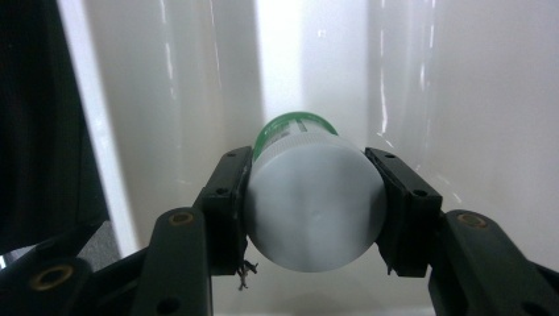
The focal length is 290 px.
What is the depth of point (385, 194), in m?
0.081
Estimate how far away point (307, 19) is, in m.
0.194
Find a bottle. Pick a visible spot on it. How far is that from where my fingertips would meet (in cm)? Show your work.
Where the fingertips would meet: at (301, 174), depth ≈ 11.2 cm
Bottle: at (315, 200), depth ≈ 8.0 cm
Forward = object depth − fingertip depth = 8.0 − 11.2 = -3.2 cm
Right of the fingertips ≈ 0.1 cm
Down from the fingertips ≈ 0.5 cm
Distance = √(forward² + right² + down²) = √((-3.2)² + 0.1² + 0.5²) = 3.2 cm
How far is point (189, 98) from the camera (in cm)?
20.5
